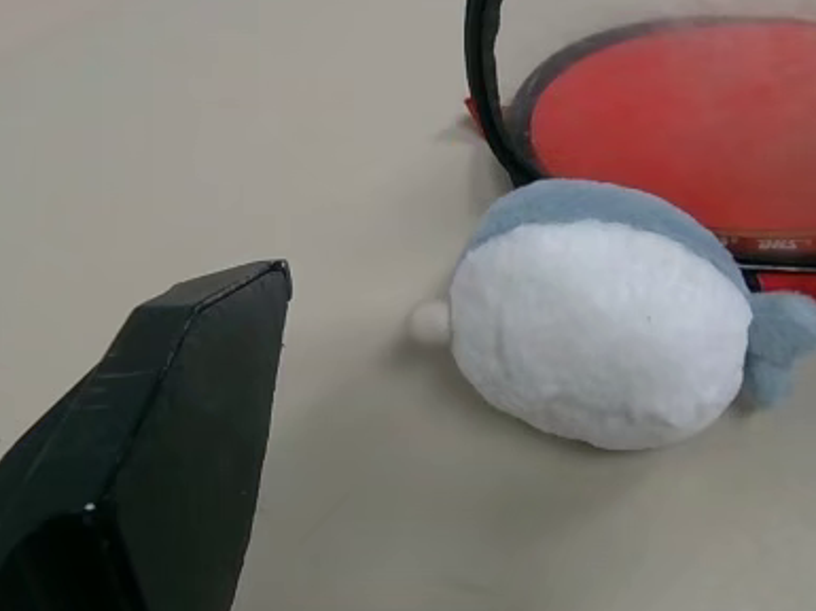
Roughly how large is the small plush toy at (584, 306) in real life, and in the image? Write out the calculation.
Actual span ≈ 7.1 cm
Endpoints: (475, 231), (727, 404)
Span in the image = √((727 - 475)² + (404 - 231)²) = 306 px
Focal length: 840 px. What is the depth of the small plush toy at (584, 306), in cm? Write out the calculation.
Distance = focal length × actual span / span in the image = 840 × 7.1 / 306 = 19.5 cm
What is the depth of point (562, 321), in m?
0.189
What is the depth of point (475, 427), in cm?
22.5
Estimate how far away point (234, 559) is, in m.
0.080
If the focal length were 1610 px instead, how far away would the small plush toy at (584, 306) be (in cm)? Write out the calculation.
Distance = focal length × actual span / span in the image = 1610 × 7.1 / 306 = 37.4 cm
